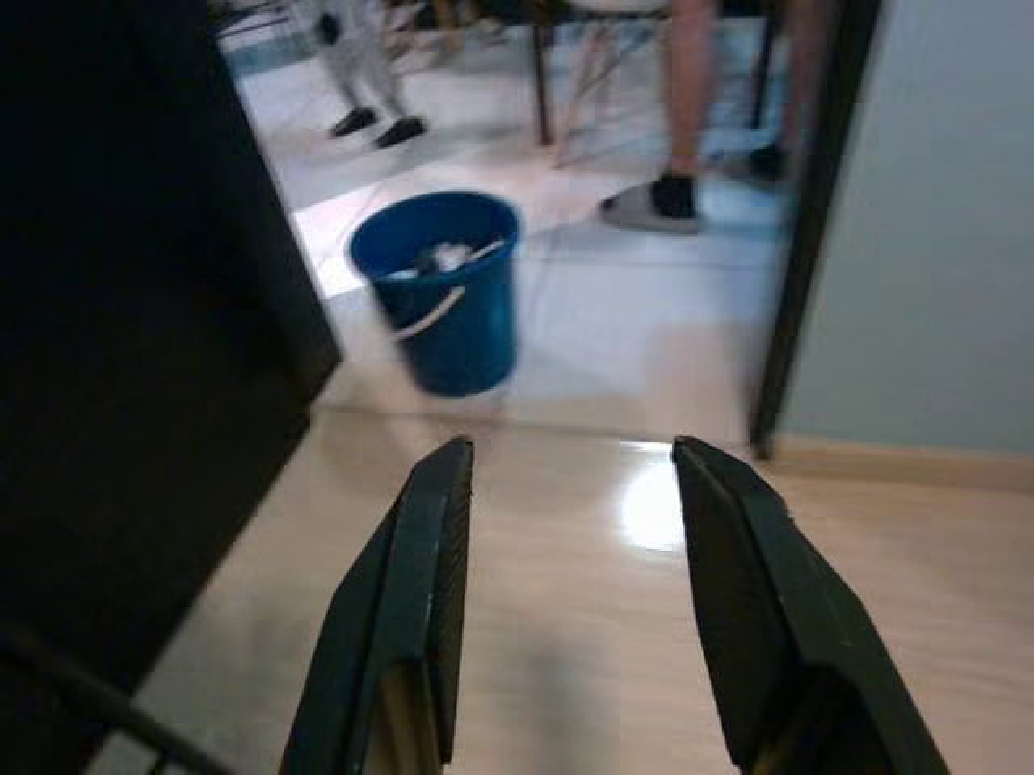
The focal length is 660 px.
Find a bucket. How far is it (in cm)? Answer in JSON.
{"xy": [440, 289], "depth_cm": 99.0}
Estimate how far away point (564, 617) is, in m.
0.866
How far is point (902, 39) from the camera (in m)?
0.567
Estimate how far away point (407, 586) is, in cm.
7.4
